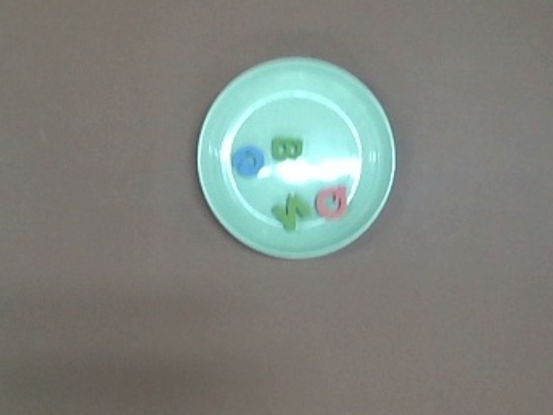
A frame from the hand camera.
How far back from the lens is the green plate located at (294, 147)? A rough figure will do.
64 cm
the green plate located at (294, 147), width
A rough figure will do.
20 cm
